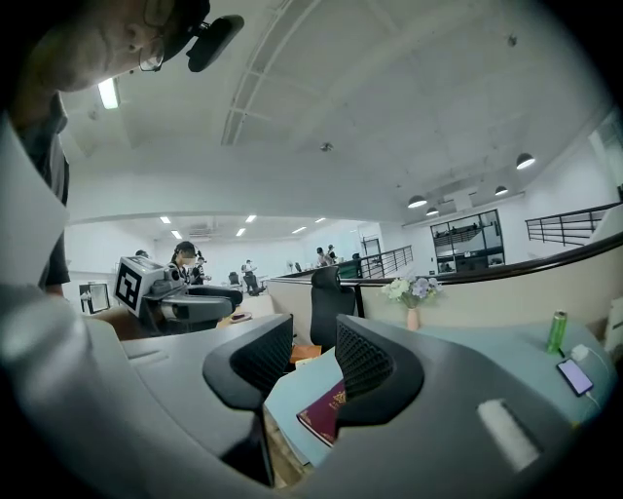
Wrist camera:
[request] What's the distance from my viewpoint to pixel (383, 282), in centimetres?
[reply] 88.8cm.
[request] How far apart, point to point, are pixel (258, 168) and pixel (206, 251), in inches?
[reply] 196.2in.
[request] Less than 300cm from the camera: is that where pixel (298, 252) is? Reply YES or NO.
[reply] NO.
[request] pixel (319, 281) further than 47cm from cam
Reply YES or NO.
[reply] YES.
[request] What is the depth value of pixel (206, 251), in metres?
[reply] 5.404m.
